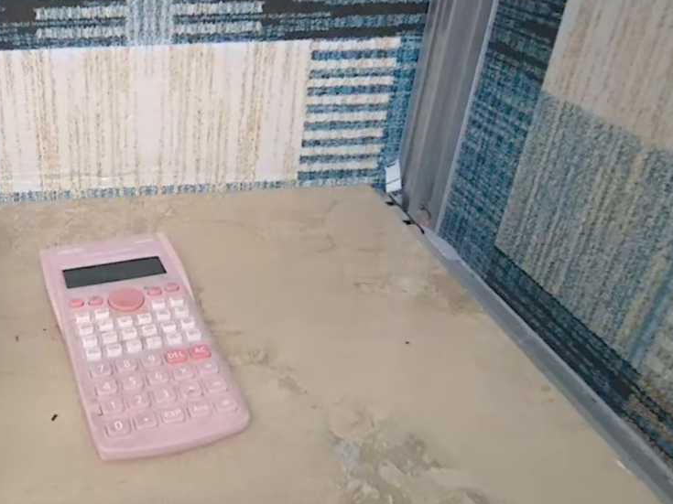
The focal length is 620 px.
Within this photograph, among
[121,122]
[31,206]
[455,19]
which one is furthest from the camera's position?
[455,19]

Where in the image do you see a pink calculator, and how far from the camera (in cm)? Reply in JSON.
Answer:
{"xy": [143, 351], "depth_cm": 30.3}

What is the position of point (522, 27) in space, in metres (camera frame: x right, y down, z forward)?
(0.114, -0.142, 0.481)

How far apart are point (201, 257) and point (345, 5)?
0.719ft

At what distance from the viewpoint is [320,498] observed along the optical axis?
278 mm

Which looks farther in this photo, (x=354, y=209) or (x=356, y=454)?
(x=354, y=209)

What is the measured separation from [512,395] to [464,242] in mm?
212

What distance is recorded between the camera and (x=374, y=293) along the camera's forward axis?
412mm

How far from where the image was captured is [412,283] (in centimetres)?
43.1

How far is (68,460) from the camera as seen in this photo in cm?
25.7

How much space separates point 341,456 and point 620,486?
0.115 metres

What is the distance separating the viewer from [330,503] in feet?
0.907

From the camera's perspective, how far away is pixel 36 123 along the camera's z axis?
1.446 feet

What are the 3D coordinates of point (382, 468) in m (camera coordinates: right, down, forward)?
(0.016, 0.089, 0.300)

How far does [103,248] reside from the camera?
36.6 cm

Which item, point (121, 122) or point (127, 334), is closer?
point (127, 334)

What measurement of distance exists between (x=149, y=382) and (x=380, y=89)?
33.2cm

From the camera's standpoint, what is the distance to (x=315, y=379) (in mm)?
336
